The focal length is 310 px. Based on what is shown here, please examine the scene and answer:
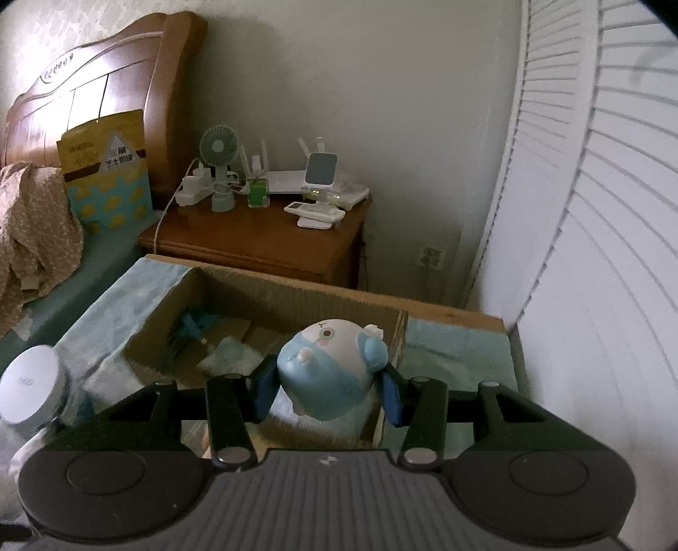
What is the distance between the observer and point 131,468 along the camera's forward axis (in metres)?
0.04

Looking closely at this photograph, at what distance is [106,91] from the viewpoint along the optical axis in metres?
0.69

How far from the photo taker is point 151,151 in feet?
2.29

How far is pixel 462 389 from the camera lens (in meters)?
0.28

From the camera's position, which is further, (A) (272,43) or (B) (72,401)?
(A) (272,43)

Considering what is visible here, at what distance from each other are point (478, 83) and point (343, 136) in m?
0.39

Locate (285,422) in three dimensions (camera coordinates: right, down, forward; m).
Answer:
(-0.029, 0.087, 0.197)

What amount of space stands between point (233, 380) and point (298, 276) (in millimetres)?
457

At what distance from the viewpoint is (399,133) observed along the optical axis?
2.388ft

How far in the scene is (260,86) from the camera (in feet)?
2.41

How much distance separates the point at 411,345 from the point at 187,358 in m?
0.24

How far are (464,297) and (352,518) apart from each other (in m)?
0.96

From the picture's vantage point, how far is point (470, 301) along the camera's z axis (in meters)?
0.83

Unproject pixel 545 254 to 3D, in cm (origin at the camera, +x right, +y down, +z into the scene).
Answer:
(26.0, -4.5, 31.5)

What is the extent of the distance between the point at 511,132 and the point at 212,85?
832mm

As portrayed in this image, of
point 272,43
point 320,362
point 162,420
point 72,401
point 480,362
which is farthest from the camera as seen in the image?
point 272,43

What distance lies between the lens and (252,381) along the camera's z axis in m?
0.11

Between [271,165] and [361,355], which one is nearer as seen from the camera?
[361,355]

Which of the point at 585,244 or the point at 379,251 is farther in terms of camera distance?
the point at 379,251

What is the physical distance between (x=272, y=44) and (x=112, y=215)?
63.4cm

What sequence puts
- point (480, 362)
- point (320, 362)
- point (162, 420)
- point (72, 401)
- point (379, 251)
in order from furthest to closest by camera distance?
point (379, 251) > point (480, 362) > point (72, 401) > point (320, 362) > point (162, 420)

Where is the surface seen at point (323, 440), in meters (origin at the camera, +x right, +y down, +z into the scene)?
(-0.004, 0.097, 0.190)

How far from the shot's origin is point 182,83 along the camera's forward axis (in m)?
0.65
